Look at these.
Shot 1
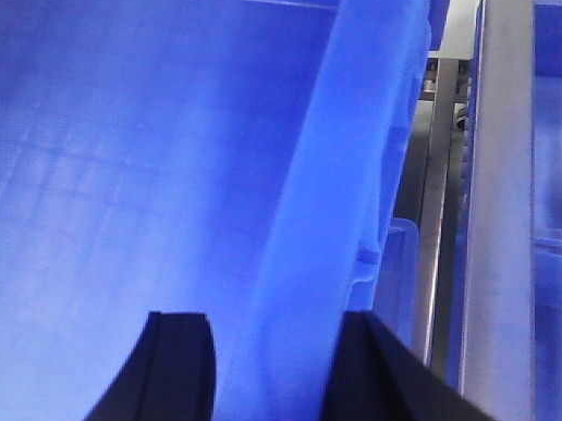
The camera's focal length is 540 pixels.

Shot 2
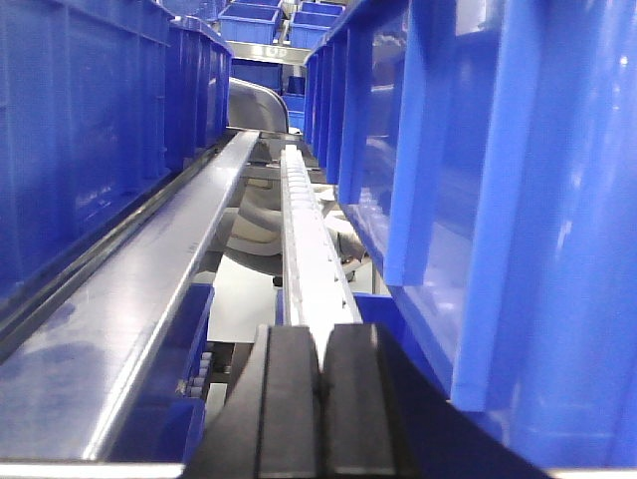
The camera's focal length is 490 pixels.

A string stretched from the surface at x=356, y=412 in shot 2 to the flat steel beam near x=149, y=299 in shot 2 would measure 18.7 centimetres.
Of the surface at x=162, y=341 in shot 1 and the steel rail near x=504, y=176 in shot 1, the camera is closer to the surface at x=162, y=341 in shot 1.
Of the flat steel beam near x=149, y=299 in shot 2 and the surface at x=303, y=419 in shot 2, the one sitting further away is the flat steel beam near x=149, y=299 in shot 2.
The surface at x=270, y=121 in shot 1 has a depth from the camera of 28.7 centimetres.
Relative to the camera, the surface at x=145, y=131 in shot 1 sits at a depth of 28.8 centimetres.
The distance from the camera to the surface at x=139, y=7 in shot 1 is 31.9 centimetres.
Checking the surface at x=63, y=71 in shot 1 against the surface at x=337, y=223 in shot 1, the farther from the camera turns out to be the surface at x=63, y=71 in shot 1.
